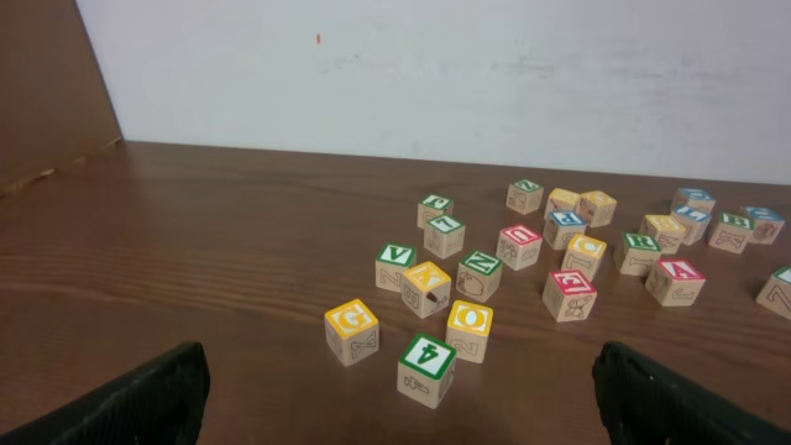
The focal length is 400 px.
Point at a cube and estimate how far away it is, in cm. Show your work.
Location: (674, 283)
Opposite edges: (663, 306), (685, 261)
Apparent span = √((685 − 663)² + (306 − 261)²) = 50 px
Actual span ≈ 4.4 cm
Distance = focal length × actual span ÷ apparent span = 400 × 4.4 ÷ 50 = 35.2 cm
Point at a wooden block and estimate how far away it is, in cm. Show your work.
Location: (471, 317)
Opposite edges: (461, 359), (473, 305)
Apparent span = √((473 − 461)² + (359 − 305)²) = 55 px
Actual span ≈ 4.0 cm
Distance = focal length × actual span ÷ apparent span = 400 × 4.0 ÷ 55 = 29.1 cm
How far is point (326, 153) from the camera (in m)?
0.635
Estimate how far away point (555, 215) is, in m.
0.422
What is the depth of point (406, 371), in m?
0.260
